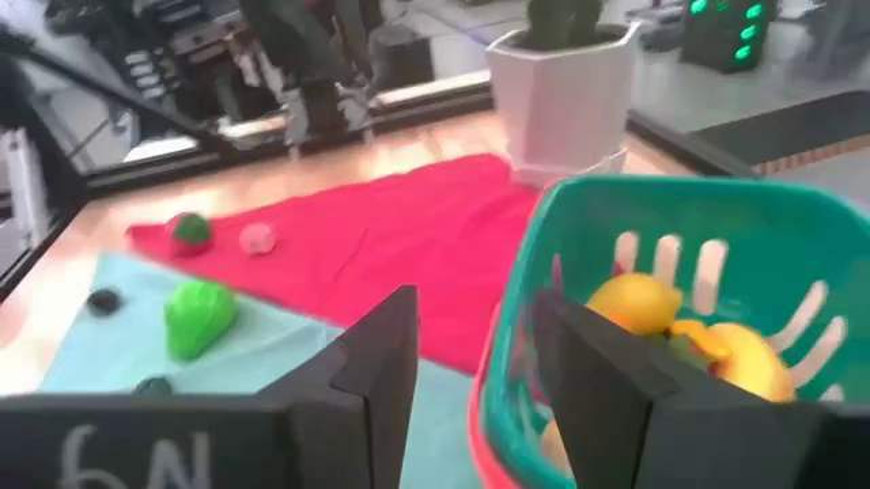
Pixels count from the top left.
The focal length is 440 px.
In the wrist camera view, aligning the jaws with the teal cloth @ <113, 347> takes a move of 275 millimetres left and 152 millimetres down.
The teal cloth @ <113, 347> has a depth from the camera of 360 millimetres.
